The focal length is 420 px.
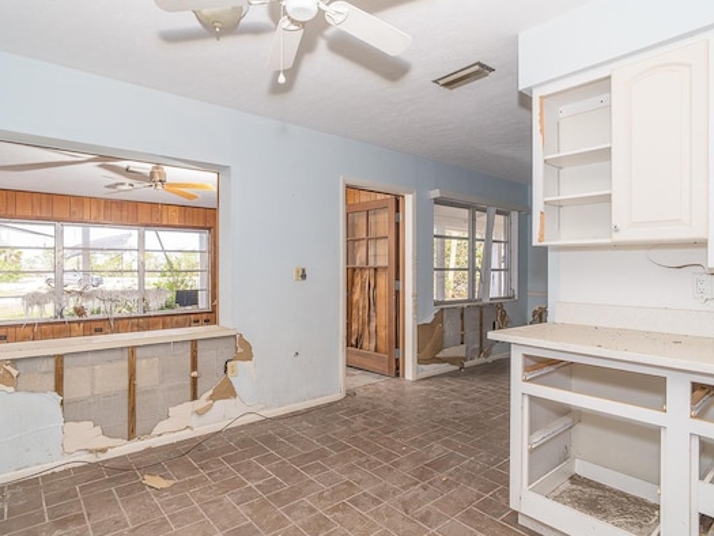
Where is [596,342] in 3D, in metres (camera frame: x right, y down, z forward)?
(1.05, 0.33, 1.88)

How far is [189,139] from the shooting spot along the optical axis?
3.17m

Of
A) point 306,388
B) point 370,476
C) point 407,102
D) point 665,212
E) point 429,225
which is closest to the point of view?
point 665,212

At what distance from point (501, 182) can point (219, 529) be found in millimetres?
5451

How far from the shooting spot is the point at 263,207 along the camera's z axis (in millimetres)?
3572

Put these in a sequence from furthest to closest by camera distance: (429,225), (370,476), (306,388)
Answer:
(429,225)
(306,388)
(370,476)

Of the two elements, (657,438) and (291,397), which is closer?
(657,438)

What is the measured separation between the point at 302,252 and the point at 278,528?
2294 mm

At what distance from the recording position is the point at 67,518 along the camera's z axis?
209 cm

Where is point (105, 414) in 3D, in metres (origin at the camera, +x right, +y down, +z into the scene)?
(-1.71, 0.99, 2.80)

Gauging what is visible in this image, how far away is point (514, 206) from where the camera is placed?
6008 mm

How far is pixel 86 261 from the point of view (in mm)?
6868

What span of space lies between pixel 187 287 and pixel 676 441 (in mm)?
7724

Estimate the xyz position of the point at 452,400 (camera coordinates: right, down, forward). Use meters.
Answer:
(0.91, 1.28, 4.07)

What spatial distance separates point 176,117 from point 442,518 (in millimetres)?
3137

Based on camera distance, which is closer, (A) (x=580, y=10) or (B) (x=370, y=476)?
(A) (x=580, y=10)

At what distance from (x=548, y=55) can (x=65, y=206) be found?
7176mm

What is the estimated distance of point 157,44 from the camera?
93.6 inches

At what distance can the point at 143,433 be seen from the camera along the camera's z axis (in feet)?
9.69

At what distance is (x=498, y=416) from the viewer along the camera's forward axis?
3.61 m

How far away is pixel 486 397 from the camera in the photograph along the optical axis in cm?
415

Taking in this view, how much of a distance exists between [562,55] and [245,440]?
10.4 ft
